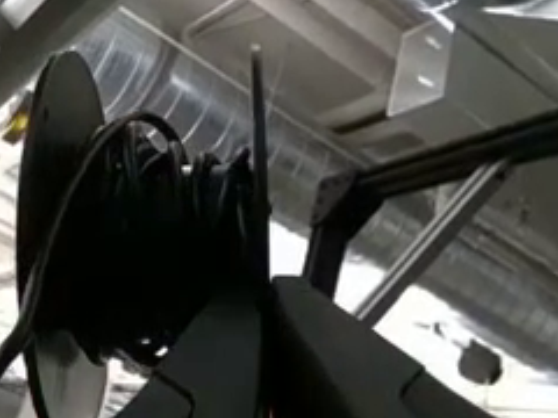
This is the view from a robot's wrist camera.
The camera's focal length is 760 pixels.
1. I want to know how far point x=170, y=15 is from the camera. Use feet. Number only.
9.3
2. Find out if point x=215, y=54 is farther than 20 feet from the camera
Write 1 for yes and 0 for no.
0
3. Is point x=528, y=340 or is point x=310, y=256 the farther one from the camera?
point x=528, y=340
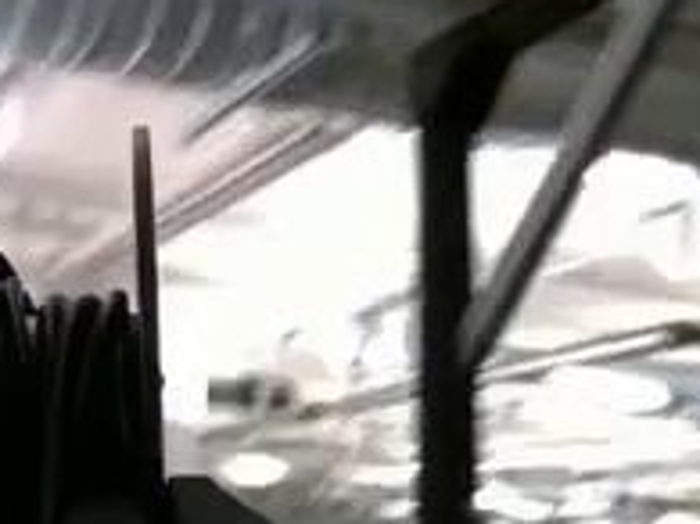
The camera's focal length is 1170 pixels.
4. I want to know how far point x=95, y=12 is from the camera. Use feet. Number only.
8.7
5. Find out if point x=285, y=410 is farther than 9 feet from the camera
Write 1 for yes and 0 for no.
1
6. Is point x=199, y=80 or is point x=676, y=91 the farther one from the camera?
point x=676, y=91
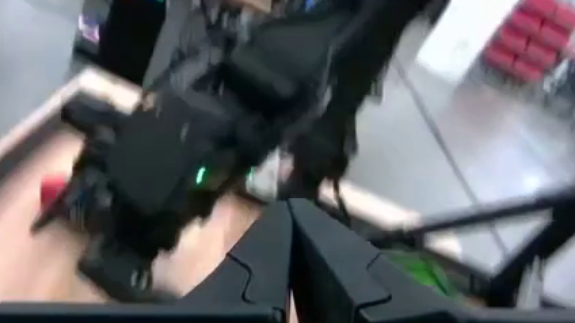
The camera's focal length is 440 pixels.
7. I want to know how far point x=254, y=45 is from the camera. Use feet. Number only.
1.1
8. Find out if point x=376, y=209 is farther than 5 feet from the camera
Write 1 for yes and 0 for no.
0
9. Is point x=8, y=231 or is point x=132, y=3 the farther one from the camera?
point x=132, y=3
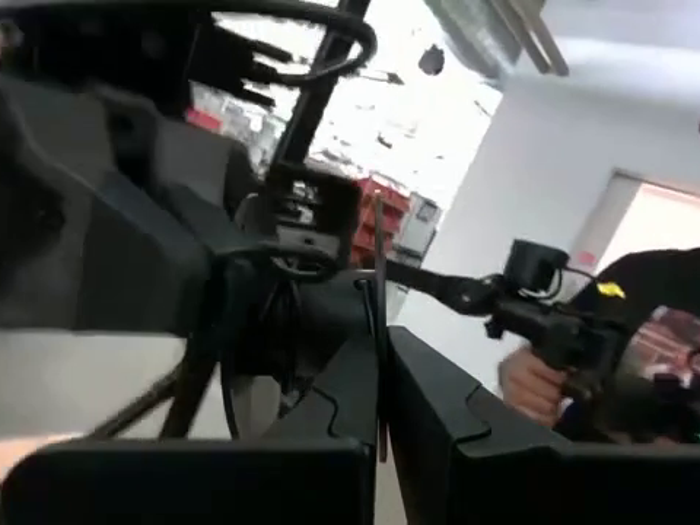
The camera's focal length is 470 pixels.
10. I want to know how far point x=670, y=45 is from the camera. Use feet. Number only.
10.3
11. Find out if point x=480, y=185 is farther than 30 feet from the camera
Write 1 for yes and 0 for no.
0
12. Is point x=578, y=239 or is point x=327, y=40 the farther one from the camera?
point x=578, y=239
